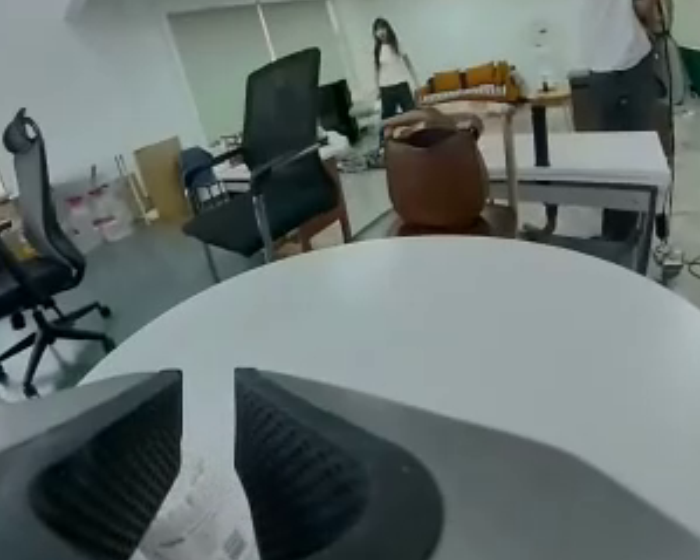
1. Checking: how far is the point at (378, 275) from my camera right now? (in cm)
38.8 cm
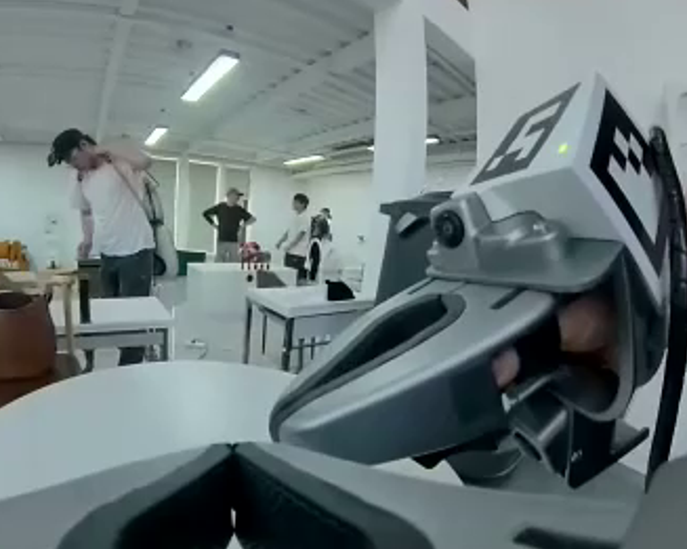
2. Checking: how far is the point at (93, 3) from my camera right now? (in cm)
146.5 cm
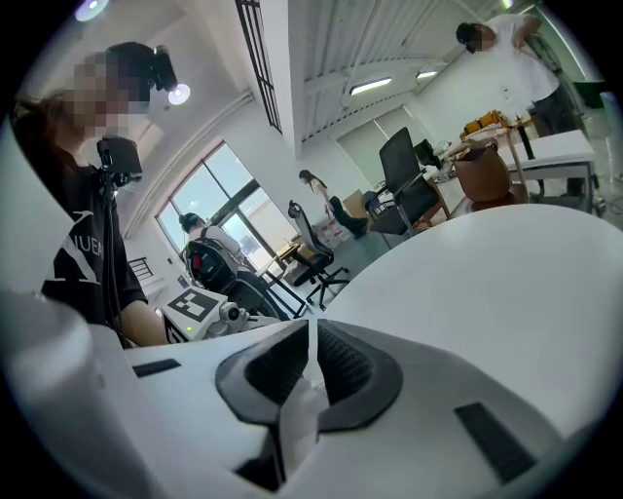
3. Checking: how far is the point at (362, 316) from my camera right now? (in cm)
23.0 cm
